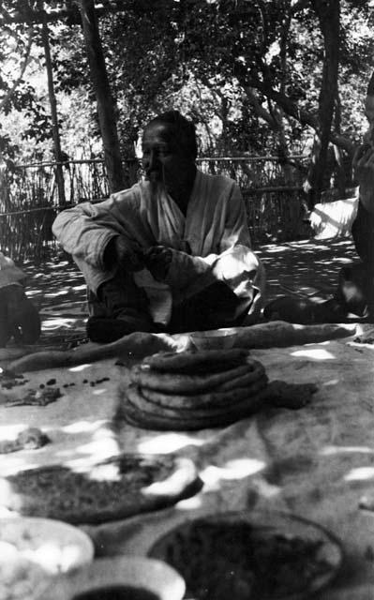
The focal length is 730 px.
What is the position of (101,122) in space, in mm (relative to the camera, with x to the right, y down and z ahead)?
(-820, -1707, 7059)

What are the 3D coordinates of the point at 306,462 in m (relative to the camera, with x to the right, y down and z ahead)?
(0.38, 0.52, 2.35)

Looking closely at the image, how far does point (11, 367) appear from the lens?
3.69 meters

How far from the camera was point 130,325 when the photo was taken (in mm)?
4164

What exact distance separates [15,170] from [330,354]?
7459mm

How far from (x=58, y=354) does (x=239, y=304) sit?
49.5 inches

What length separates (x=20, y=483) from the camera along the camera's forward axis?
7.15 feet

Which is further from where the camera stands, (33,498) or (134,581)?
(33,498)

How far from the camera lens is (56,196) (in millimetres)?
10125

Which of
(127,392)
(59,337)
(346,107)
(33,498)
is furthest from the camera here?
(346,107)

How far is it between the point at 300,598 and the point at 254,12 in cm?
985

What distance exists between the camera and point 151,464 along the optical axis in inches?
90.0

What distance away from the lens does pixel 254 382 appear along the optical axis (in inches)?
110

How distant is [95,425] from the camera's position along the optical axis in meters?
2.79

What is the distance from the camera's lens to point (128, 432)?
107 inches

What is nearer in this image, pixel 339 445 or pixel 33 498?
pixel 33 498

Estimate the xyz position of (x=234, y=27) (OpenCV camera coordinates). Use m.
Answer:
(0.65, -3.72, 10.03)

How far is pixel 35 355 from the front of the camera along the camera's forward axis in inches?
146

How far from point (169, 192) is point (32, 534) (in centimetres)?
308

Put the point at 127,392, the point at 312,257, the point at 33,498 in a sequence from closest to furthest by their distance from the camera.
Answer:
1. the point at 33,498
2. the point at 127,392
3. the point at 312,257

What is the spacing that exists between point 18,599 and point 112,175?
237 inches

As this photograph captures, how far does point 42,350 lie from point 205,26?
7.07m

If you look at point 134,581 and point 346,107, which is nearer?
point 134,581
